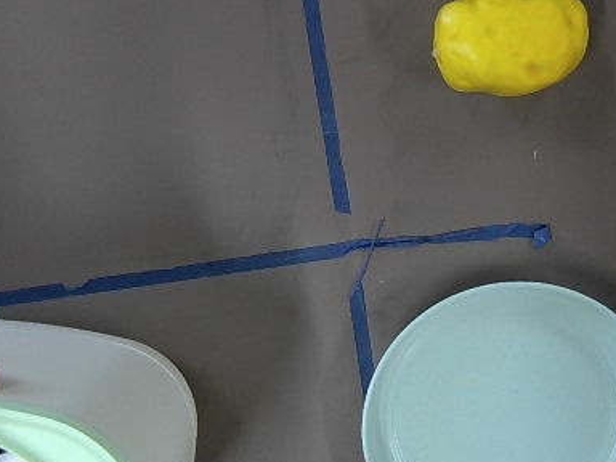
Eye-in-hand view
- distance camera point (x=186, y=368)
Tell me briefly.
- Along the camera's viewing axis, point (x=186, y=368) is 51.6cm out.
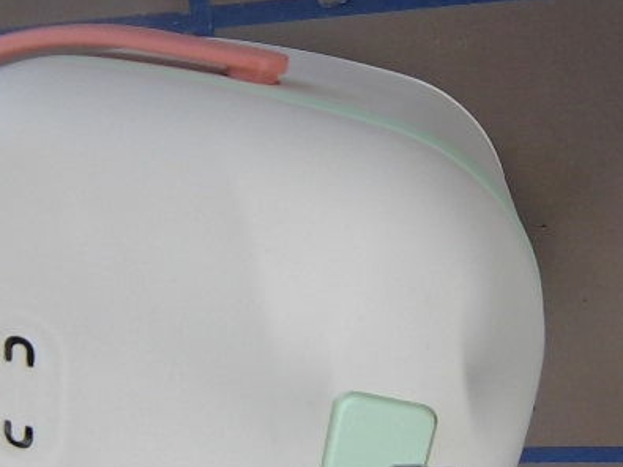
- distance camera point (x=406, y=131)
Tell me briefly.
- Along the camera's viewing axis, point (x=406, y=131) is 18.3cm out.
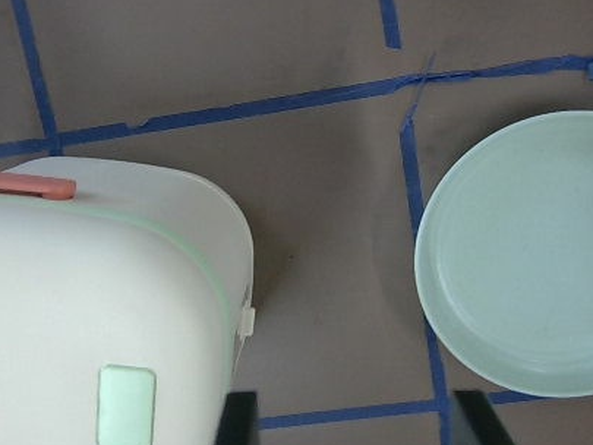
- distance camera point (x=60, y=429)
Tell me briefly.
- Along the camera's viewing axis, point (x=60, y=429) is 32.5cm out.
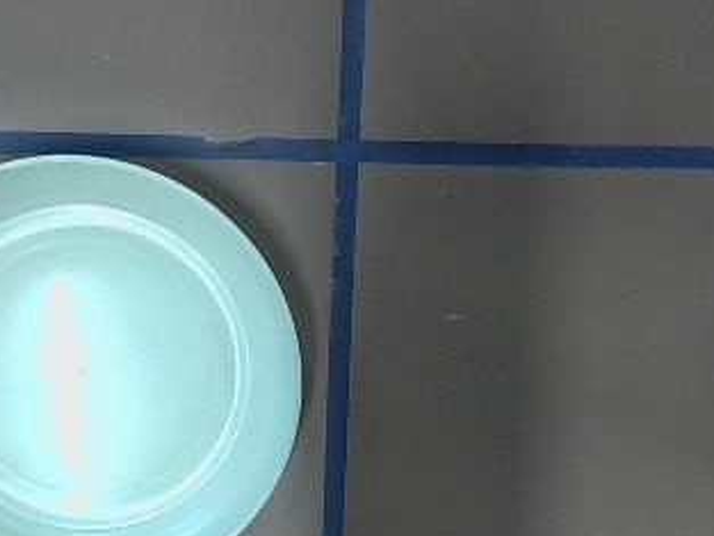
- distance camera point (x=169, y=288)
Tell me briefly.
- Along the camera's viewing axis, point (x=169, y=288) is 47.4cm out.
